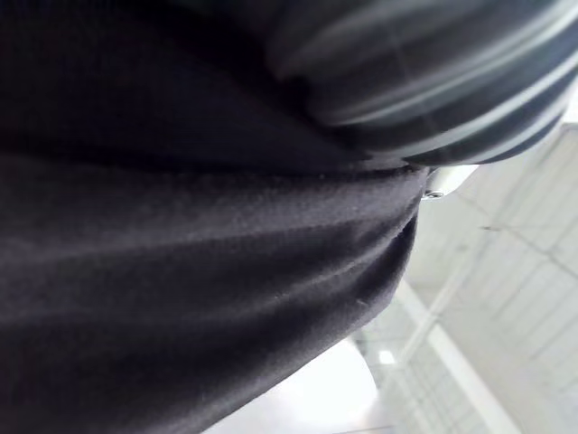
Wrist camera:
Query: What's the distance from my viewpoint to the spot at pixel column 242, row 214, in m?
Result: 0.063 metres
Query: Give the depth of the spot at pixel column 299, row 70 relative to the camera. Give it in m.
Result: 0.061 metres
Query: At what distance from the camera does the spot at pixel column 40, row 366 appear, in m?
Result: 0.049 metres
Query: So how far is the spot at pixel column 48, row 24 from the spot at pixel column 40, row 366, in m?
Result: 0.058 metres
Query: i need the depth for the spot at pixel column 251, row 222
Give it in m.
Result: 0.064 metres
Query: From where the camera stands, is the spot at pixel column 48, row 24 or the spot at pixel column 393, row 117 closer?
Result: The spot at pixel column 48, row 24
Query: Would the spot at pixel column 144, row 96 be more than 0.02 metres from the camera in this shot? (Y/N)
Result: Y
